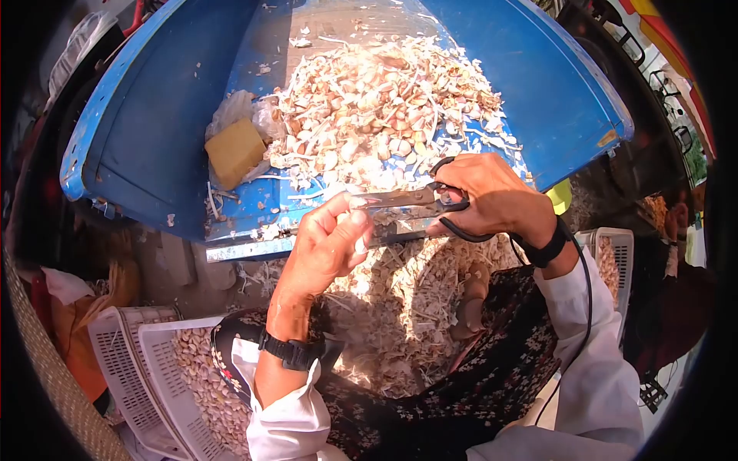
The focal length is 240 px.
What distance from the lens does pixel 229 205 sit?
32.7 centimetres

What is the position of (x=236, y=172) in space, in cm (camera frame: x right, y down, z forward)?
(-19.1, -7.1, 31.5)

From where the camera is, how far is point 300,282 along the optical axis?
0.225 m

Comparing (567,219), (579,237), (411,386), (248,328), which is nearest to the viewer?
(248,328)

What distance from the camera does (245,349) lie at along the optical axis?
0.236m

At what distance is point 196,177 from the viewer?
29.8cm

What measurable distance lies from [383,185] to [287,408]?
0.308 m

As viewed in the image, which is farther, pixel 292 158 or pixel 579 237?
pixel 579 237

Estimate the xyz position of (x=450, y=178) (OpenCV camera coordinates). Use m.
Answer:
(0.092, -0.043, 0.232)

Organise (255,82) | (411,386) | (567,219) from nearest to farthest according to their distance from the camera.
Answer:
1. (255,82)
2. (411,386)
3. (567,219)

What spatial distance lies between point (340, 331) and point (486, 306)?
1.275ft

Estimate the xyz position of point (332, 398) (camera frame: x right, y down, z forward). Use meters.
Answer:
(-0.045, 0.263, 0.272)

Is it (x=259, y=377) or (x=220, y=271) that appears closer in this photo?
(x=259, y=377)

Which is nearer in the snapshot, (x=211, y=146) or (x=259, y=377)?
(x=259, y=377)

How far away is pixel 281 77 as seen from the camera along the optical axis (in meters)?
0.414

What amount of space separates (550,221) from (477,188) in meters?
0.095

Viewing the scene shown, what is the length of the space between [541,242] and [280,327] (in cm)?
28.8

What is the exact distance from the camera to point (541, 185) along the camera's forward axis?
34.2cm

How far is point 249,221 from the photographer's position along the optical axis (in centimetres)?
32.1

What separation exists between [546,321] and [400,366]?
447 mm

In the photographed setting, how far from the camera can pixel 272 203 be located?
33.4cm

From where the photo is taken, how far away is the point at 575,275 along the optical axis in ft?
0.569

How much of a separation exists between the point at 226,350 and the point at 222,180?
242mm
